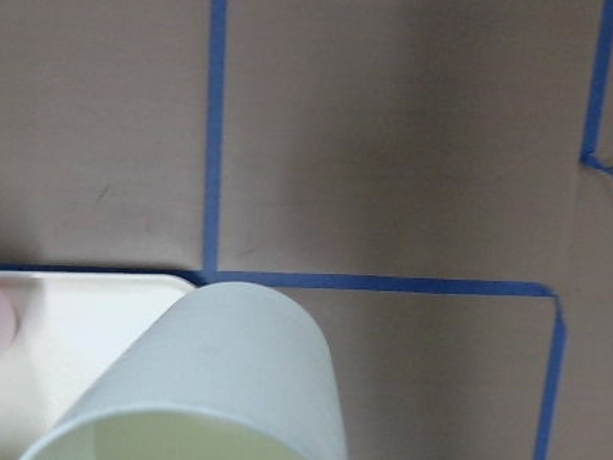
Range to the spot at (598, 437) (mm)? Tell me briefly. In this image, the depth of the spot at (598, 437) is roughly 460 mm.
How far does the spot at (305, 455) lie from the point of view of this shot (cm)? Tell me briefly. The z-distance from the camera to the spot at (305, 455) is 12.7 cm.
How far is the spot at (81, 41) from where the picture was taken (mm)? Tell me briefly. From the viewpoint of this photo, the spot at (81, 41) is 405 mm away.
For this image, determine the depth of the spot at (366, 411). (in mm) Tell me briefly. From the viewpoint of this photo, the spot at (366, 411) is 450 mm away.
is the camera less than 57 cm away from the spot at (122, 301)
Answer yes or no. yes
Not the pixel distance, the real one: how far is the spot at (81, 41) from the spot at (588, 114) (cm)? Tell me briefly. Taking depth into account, the spot at (81, 41) and the spot at (588, 114) are 31.7 cm apart.
